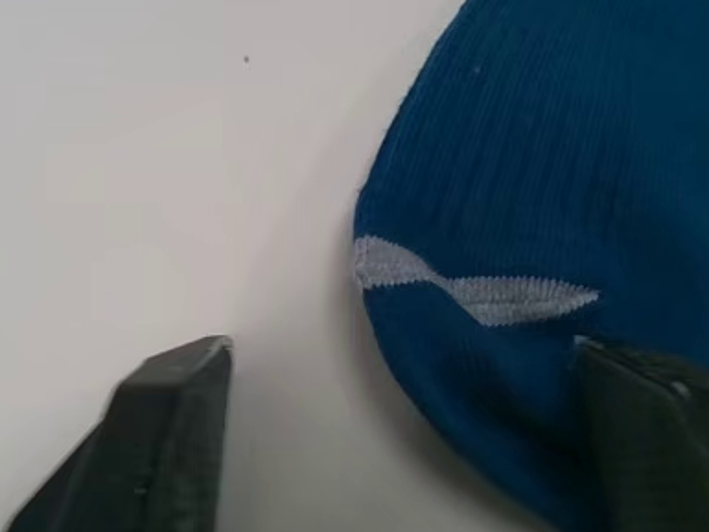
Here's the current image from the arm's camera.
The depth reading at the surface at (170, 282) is 106 mm.
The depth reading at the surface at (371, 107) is 133 mm.
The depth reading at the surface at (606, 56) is 121 mm.
